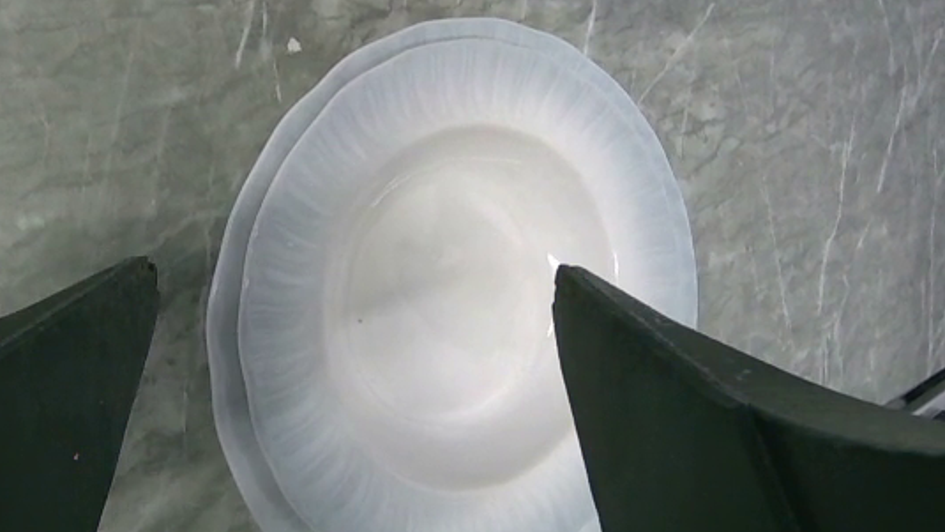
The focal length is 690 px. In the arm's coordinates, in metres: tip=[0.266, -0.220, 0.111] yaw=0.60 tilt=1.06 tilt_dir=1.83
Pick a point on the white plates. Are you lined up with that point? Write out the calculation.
White plates: at (454, 333)
Where the gripper would land if it went straight down: (264, 270)
Gap right in the picture ≈ 0.088 m
Gap up in the picture ≈ -0.024 m
Picture right, in the arm's axes = (cos(yaw), sin(yaw)) = (cos(0.60), sin(0.60)) = (0.825, 0.565)
Picture up, in the arm's axes = (-sin(yaw), cos(yaw)) = (-0.565, 0.825)
Move = gap right × picture right + gap up × picture up = 0.088 × (0.825, 0.565) + (-0.024) × (-0.565, 0.825) = (0.086, 0.030) m
Goal = tip + move = (0.266, -0.220) + (0.086, 0.030) = (0.352, -0.190) m
Length of the move = √(0.086² + 0.030²) = 0.091 m
Lined up (within 0.02 m)? 0.091 ≥ 0.02, so no
